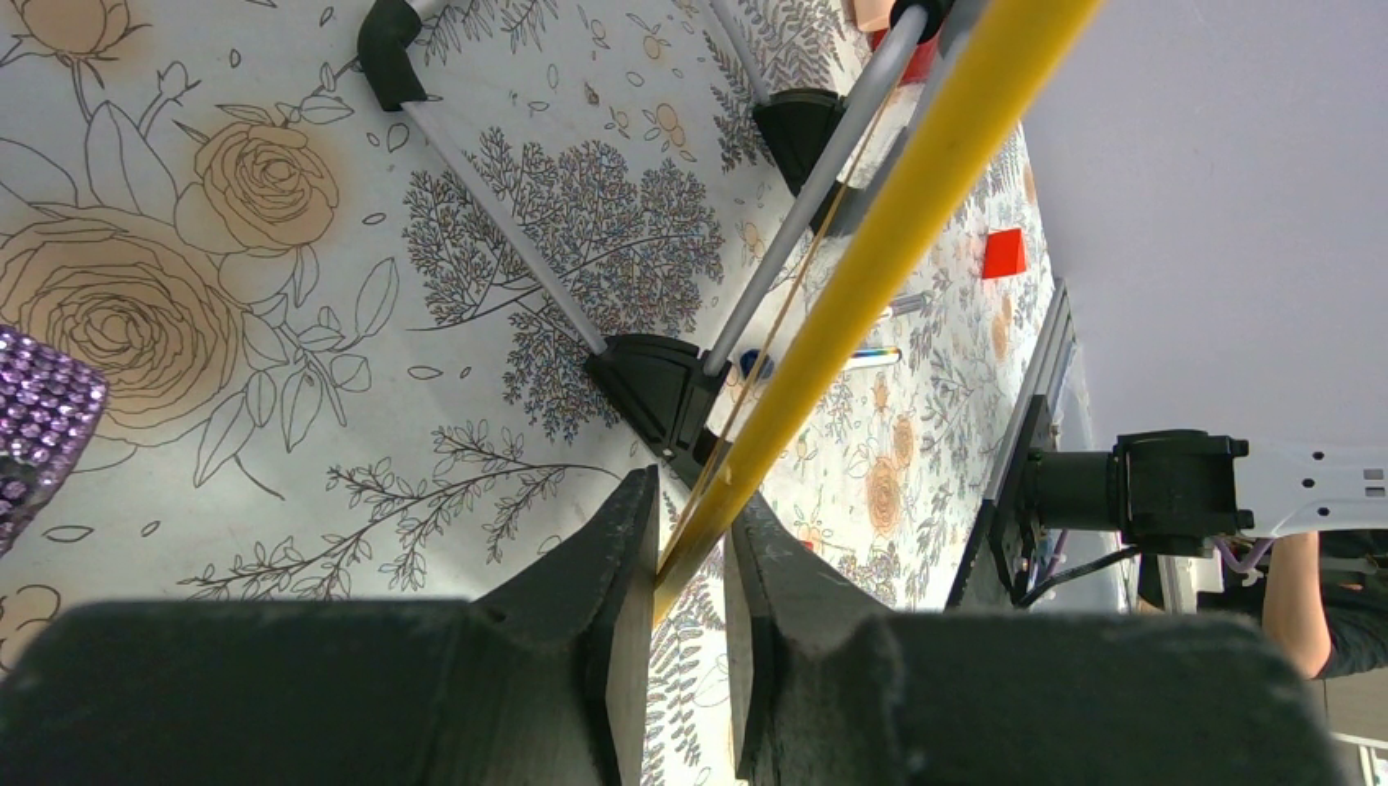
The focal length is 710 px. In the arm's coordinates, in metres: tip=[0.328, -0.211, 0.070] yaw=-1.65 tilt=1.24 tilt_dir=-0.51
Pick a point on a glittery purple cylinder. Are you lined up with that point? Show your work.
Glittery purple cylinder: pixel (45, 433)
Going straight down, the gripper lands at: (509, 493)
Gap right in the image ≈ -0.099 m
Gap up in the image ≈ 0.005 m
Image right, in the arm's axes = (cos(yaw), sin(yaw)) = (cos(-1.65), sin(-1.65)) = (-0.079, -0.997)
Image up, in the arm's axes = (-sin(yaw), cos(yaw)) = (0.997, -0.079)
Move = gap right * image right + gap up * image up = -0.099 * (-0.079, -0.997) + 0.005 * (0.997, -0.079) = (0.013, 0.098) m
Target = tip + move = (0.328, -0.211) + (0.013, 0.098) = (0.341, -0.113) m
Length of the move = sqrt(0.013^2 + 0.098^2) = 0.099 m
Lined up (within 0.02 m)? 0.099 >= 0.02, so no
